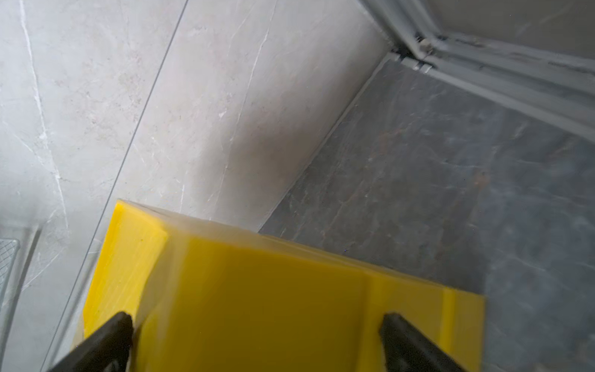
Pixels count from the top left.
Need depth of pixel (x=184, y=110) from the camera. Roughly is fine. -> Around 10in
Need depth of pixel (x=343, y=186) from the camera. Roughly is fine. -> Around 13in
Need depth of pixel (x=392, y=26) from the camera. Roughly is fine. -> Around 11in
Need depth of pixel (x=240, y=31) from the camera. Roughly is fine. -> Around 9in
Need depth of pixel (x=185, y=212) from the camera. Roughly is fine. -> Around 13in
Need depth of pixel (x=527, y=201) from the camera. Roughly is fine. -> Around 8in
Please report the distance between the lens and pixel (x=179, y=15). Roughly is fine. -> Around 8in
